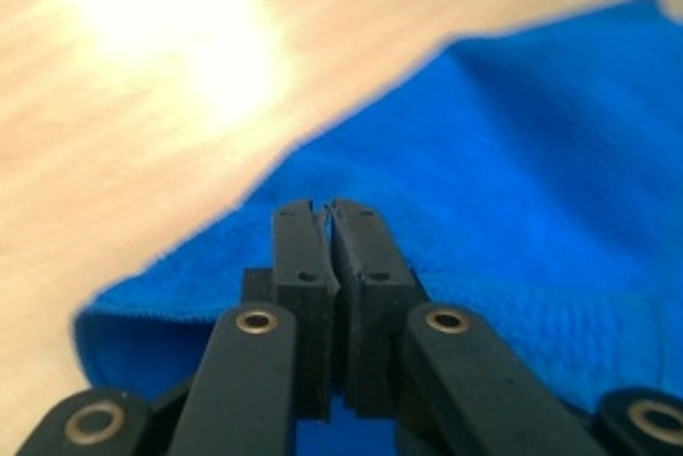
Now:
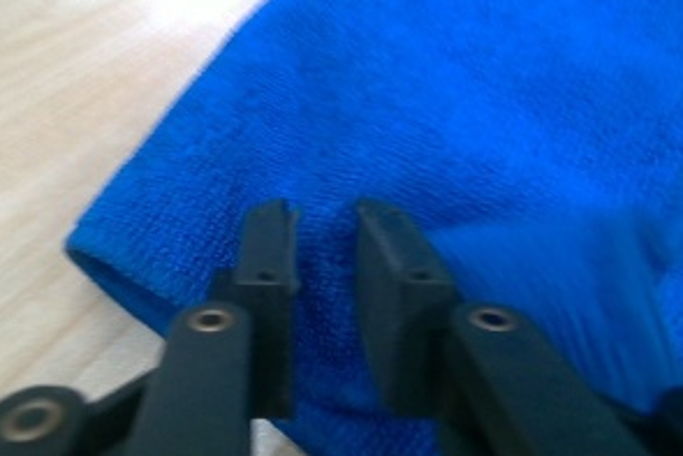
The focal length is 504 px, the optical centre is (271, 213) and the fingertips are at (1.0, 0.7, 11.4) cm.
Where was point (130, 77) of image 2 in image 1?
[181, 231]
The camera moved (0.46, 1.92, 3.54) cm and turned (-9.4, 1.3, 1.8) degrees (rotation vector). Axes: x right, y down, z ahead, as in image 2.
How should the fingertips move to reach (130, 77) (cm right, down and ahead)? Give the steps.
In image 1: (181, 231)
Lens distortion: small
With the camera's turn undone = (181, 231) rotated by (9.4, -1.3, -1.8) degrees = (168, 151)
Parallax in y = 151 - 77 = 74 px
Pixels from centre = 151 - 213 = -62 px
Depth = (focal length × move down - pixels from centre × move ahead) / parallax = (504 × 1.92 - (-62) × 3.54) / 74 = (967.68 - (-219.48)) / 74 = 1187.16 / 74 = 16.0 cm
Right of the camera = (x - centre x) × depth / focal length = (130 - 271) × 16.0 / 504 = -4.5 cm
Down from the camera = (y - centre y) × depth / focal length = (77 - 213) × 16.0 / 504 = -4.3 cm
From the fingertips = (right, down, depth) - fingertips = (-4.5, -4.3, 16.0) - (1.0, 0.7, 11.4) = (-5.5, -5.0, 4.6) cm
If I closed now, would that point be between the fingertips? no
